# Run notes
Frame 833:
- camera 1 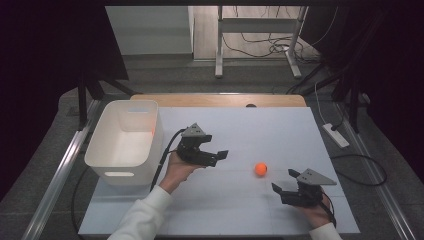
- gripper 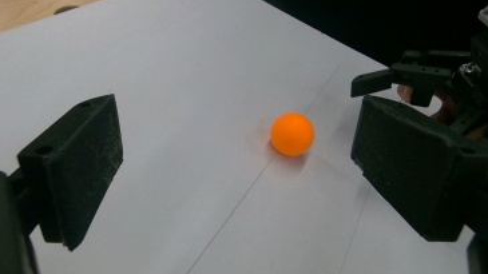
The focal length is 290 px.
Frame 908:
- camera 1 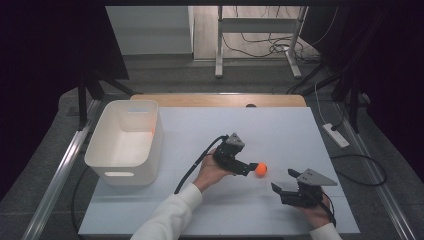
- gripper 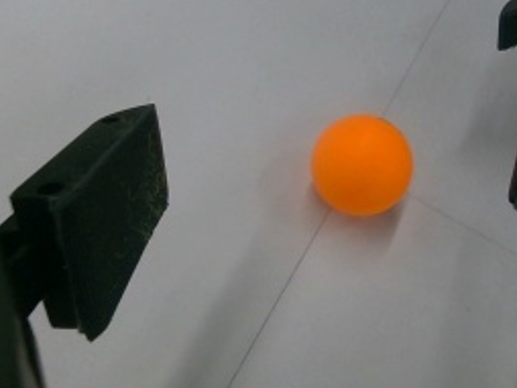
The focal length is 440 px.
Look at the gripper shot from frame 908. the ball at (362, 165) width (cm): 4
